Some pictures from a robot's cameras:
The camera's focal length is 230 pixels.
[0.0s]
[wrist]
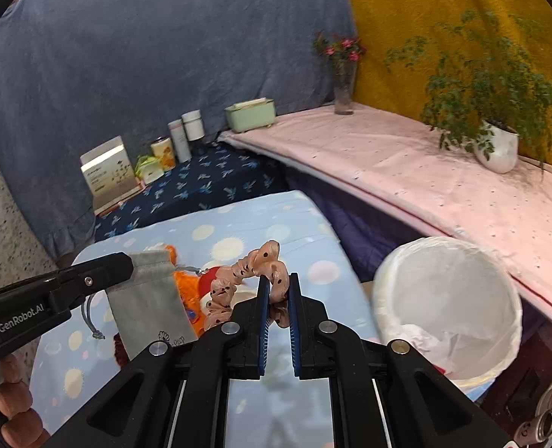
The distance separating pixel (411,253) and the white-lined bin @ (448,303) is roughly 17.7 cm.
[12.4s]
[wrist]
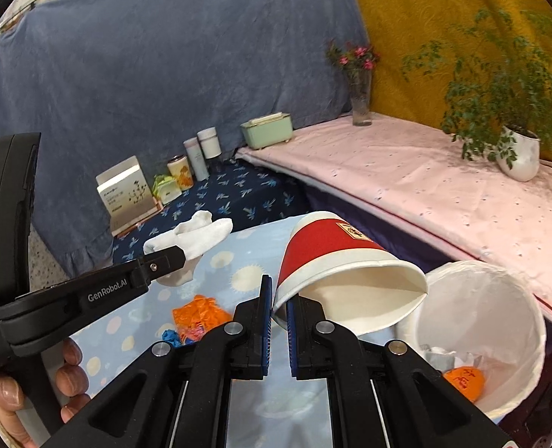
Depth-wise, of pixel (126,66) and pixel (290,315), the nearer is pixel (290,315).
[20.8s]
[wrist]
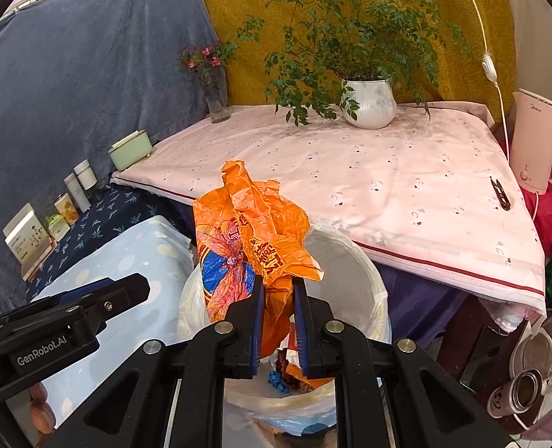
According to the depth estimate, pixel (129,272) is 37.3 cm from the camera.
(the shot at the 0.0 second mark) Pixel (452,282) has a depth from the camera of 33.6 cm.
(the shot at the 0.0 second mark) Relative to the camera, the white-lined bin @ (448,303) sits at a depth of 35.5 cm.
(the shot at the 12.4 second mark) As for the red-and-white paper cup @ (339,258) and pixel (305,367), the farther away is the red-and-white paper cup @ (339,258).
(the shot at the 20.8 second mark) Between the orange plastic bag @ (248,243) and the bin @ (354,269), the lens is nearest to the orange plastic bag.
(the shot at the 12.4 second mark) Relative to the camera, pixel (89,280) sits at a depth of 7.2 cm.
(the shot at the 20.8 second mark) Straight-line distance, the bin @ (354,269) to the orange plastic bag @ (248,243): 19.1 cm.
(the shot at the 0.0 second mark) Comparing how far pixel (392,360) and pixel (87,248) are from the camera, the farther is pixel (87,248).
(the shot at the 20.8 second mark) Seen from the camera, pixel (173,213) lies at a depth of 89.4 cm.
